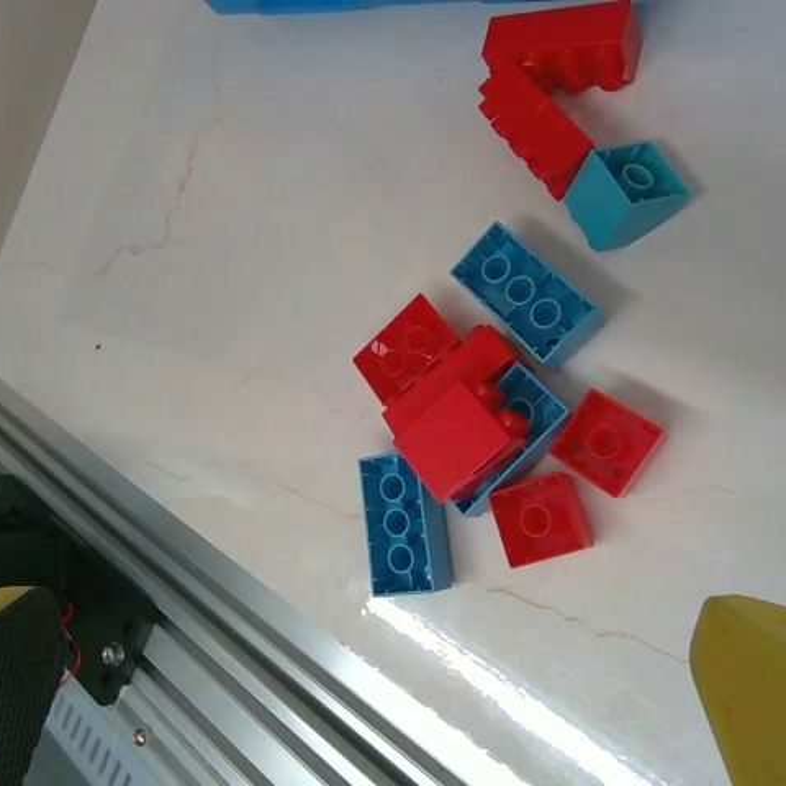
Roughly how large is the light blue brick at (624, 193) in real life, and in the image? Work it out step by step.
Physical size ≈ 4.0 cm
Opposite edges: (597, 149), (647, 231)
Apparent size = √((647 − 597)² + (231 − 149)²) = 96 px
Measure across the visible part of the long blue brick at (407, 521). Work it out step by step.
Physical size ≈ 3.6 cm
Opposite edges: (367, 526), (443, 518)
Apparent size = √((443 − 367)² + (526 − 518)²) = 76 px
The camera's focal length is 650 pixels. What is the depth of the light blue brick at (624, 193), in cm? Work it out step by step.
Depth = focal length × physical size ÷ apparent size = 650 × 4.0 ÷ 96 = 27.1 cm
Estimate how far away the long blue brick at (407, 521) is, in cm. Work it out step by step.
Depth = focal length × physical size ÷ apparent size = 650 × 3.6 ÷ 76 = 30.8 cm
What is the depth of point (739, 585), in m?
0.238
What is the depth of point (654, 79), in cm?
28.6
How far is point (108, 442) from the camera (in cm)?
43.8
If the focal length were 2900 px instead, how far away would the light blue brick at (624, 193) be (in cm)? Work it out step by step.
Depth = focal length × physical size ÷ apparent size = 2900 × 4.0 ÷ 96 = 120.8 cm
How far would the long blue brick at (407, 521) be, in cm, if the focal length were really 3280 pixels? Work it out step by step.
Depth = focal length × physical size ÷ apparent size = 3280 × 3.6 ÷ 76 = 155.4 cm
